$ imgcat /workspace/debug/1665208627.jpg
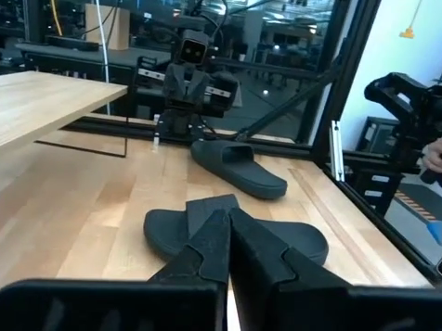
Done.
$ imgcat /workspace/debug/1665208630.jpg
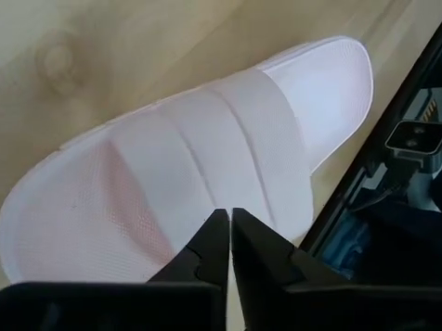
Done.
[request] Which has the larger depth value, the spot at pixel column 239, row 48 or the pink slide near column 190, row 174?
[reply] Of the spot at pixel column 239, row 48 and the pink slide near column 190, row 174, the more distant from the viewpoint is the spot at pixel column 239, row 48.
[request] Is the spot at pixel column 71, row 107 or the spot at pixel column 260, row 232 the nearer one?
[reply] Of the spot at pixel column 71, row 107 and the spot at pixel column 260, row 232, the one in front from the camera's view is the spot at pixel column 260, row 232.
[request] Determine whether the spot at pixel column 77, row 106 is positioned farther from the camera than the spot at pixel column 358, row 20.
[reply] no
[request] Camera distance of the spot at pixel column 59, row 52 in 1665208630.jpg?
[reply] The depth of the spot at pixel column 59, row 52 in 1665208630.jpg is 12 cm.
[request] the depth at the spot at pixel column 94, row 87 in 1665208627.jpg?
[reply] Along the camera's viewing axis, the spot at pixel column 94, row 87 in 1665208627.jpg is 50 cm out.
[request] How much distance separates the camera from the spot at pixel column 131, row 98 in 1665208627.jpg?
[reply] Along the camera's viewing axis, the spot at pixel column 131, row 98 in 1665208627.jpg is 101 cm out.
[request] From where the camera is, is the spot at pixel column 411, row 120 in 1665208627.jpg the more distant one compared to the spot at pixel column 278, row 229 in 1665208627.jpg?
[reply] yes
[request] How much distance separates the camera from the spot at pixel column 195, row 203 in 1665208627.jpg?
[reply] The estimated depth of the spot at pixel column 195, row 203 in 1665208627.jpg from the camera is 40 cm.
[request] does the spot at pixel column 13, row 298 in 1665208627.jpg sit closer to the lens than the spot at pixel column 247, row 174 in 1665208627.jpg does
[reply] yes
